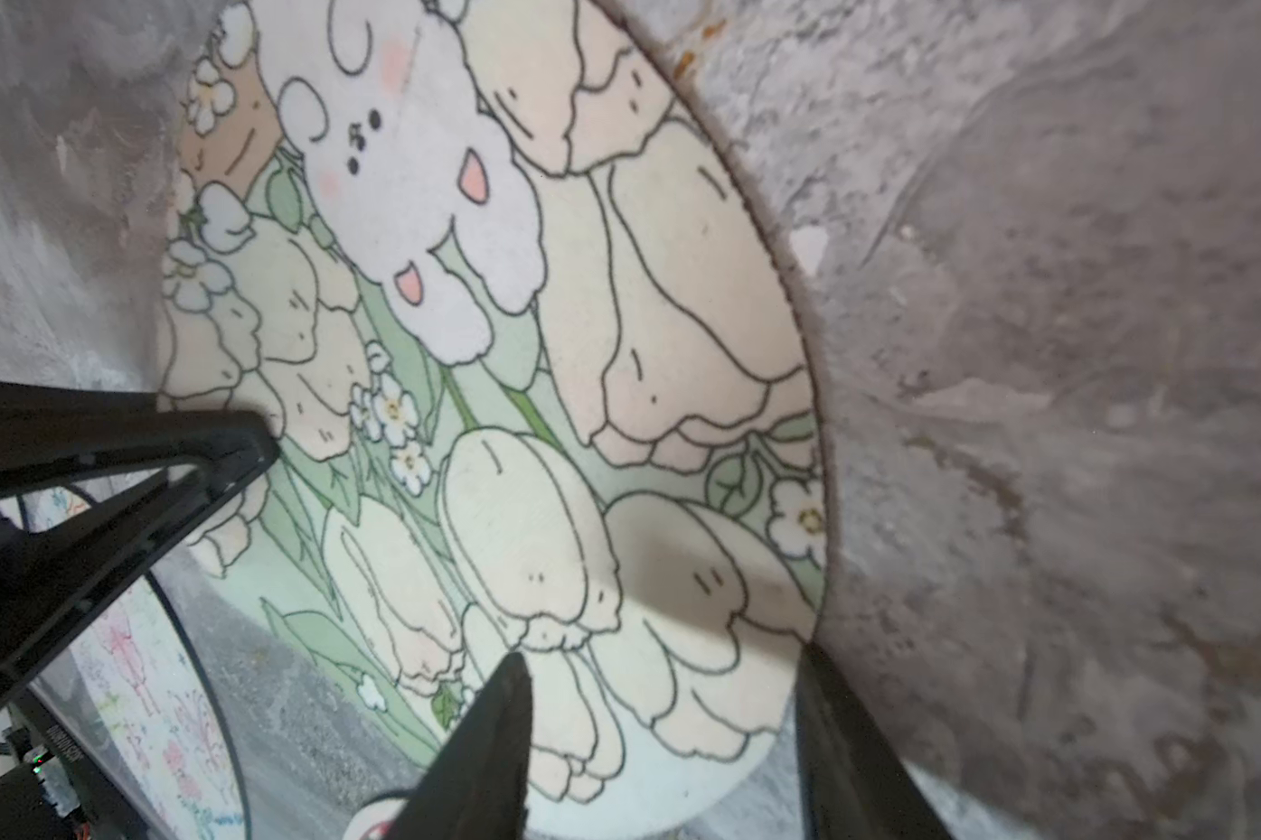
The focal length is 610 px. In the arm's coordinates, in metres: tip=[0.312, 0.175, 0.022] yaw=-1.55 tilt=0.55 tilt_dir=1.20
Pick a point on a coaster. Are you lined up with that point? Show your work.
Coaster: pixel (471, 275)
Going straight down, the gripper lands at: (712, 636)
Offset right in the image ≈ -0.050 m
Offset up in the image ≈ 0.055 m
Image right, in the arm's axes = (cos(yaw), sin(yaw)) = (cos(-1.55), sin(-1.55)) = (0.021, -1.000)
Image up, in the arm's axes = (-sin(yaw), cos(yaw)) = (1.000, 0.021)
Move = offset right * image right + offset up * image up = -0.050 * (0.021, -1.000) + 0.055 * (1.000, 0.021) = (0.054, 0.051) m
New position = tip + move = (0.312, 0.175) + (0.054, 0.051) = (0.366, 0.226) m
Length of the move = sqrt(0.054^2 + 0.051^2) = 0.074 m
Lined up (within 0.02 m)? 0.074 >= 0.02, so no
